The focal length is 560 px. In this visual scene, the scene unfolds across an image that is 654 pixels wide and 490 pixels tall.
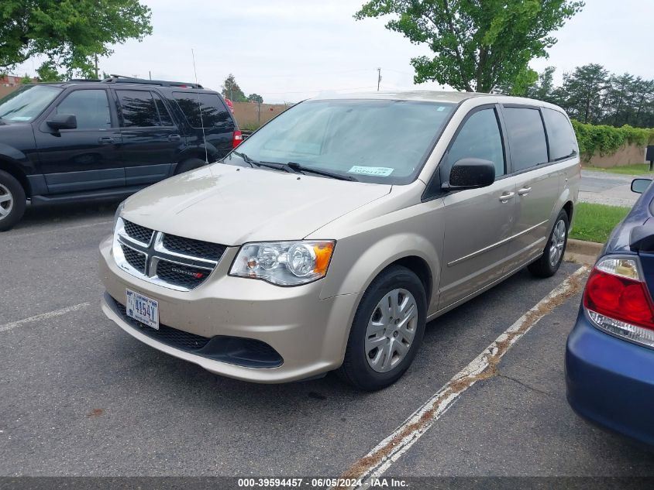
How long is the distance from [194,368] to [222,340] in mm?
756

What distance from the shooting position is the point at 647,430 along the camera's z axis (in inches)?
84.5

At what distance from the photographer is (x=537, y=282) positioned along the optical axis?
5619 mm

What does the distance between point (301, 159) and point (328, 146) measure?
0.22 m

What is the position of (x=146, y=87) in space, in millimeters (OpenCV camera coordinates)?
(-2641, -2295, 8154)

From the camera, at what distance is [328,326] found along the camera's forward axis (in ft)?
9.29

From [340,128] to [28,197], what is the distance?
4.91 metres

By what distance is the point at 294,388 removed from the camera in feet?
10.9

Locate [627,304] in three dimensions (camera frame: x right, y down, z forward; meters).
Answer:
(1.23, 0.24, 2.29)

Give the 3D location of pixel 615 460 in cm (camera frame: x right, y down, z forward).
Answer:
(143, 106, 276)

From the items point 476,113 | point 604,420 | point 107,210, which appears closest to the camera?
point 604,420

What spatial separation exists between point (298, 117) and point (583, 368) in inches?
116

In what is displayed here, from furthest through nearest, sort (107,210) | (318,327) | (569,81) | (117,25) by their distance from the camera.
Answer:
(569,81)
(117,25)
(107,210)
(318,327)

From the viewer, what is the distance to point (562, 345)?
4.09 meters

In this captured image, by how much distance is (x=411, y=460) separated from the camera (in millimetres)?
2676

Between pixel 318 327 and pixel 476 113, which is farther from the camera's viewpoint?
pixel 476 113

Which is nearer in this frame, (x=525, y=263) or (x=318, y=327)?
(x=318, y=327)

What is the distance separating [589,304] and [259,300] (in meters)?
1.49

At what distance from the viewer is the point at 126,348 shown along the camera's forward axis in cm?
373

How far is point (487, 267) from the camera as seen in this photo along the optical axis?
4.19 m

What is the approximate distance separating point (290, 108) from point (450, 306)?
2.14 m

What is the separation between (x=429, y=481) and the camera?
2539 mm

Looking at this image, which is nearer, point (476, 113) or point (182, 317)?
point (182, 317)
